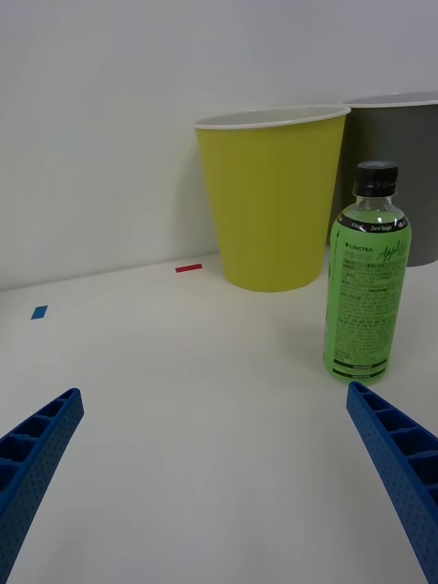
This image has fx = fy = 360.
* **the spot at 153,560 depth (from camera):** 9.1 in
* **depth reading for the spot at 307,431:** 12.1 in
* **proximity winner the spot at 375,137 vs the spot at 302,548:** the spot at 302,548
